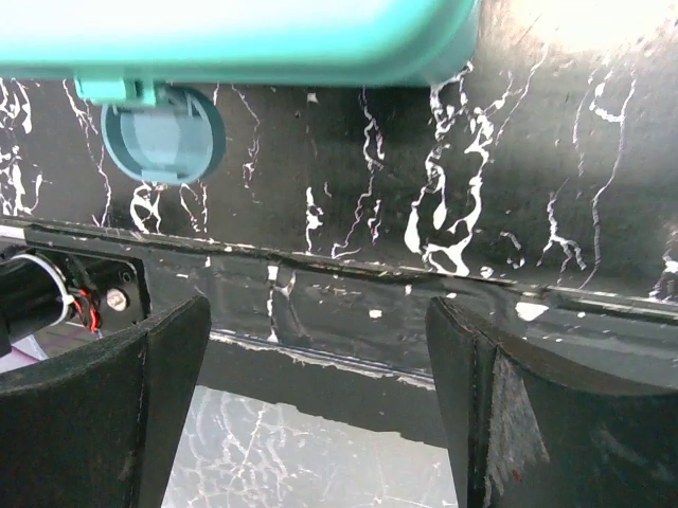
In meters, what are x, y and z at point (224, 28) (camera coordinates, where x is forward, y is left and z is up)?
(0.088, 0.025, 0.049)

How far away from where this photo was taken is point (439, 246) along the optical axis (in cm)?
24.6

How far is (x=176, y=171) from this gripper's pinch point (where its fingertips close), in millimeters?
72

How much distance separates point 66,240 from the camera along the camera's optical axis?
0.344 m

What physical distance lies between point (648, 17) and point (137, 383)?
0.242 meters

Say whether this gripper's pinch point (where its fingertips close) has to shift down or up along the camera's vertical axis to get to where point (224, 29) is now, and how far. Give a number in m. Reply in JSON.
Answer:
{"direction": "up", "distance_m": 0.065}

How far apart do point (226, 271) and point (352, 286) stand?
96 millimetres

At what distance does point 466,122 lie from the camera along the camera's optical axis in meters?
0.219

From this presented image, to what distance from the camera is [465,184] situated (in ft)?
0.753

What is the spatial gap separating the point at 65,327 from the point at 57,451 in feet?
1.256

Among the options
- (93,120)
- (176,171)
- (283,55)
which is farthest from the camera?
(93,120)

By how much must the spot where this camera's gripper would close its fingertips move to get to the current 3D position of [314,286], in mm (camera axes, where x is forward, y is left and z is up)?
(135, 9, -3)

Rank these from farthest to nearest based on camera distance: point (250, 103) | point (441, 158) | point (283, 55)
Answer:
point (250, 103), point (441, 158), point (283, 55)

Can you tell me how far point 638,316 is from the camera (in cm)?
22.4

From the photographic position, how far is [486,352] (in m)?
0.094

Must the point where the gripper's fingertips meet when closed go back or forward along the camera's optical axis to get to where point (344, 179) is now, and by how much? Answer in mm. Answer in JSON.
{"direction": "forward", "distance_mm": 101}

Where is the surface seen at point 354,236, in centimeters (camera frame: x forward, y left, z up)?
(26.1, -0.9, 1.3)

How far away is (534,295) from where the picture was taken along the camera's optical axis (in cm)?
23.9

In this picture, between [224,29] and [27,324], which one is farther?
[27,324]

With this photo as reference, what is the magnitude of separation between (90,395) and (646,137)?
0.241 metres

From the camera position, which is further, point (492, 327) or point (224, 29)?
point (492, 327)

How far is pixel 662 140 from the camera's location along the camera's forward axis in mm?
194

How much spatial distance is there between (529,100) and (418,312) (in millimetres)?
136

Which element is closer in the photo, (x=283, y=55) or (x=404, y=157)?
(x=283, y=55)

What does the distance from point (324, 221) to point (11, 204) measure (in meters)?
0.286

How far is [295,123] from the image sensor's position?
249 millimetres

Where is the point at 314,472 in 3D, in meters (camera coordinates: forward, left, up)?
(0.343, 0.021, -0.178)
